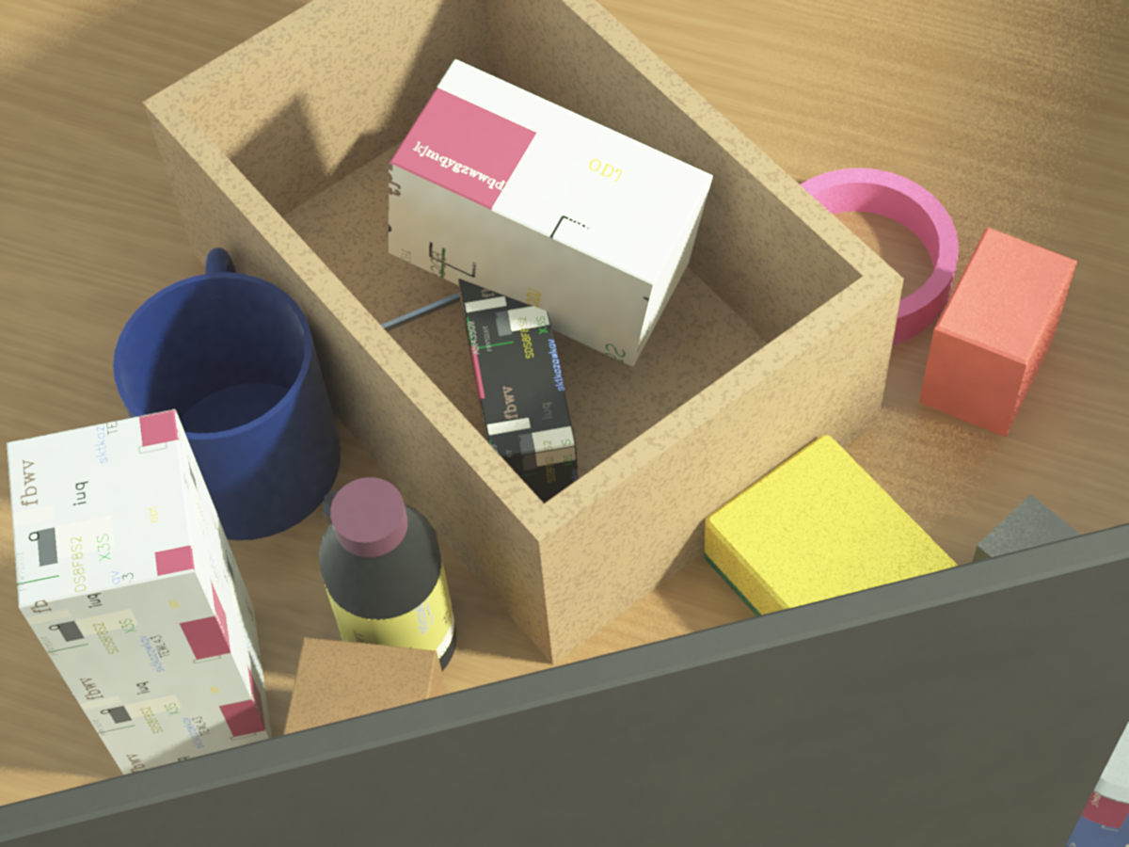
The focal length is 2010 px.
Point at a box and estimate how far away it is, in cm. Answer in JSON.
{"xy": [136, 590], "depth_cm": 74.9}
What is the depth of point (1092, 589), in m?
0.451
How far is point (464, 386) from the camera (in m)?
0.987
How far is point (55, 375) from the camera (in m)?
1.004
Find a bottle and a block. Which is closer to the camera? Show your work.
Bottle: pixel (386, 571), depth ≈ 82.5 cm
Block: pixel (995, 331), depth ≈ 91.4 cm
Compare the depths: 82.5 < 91.4
Closer: bottle
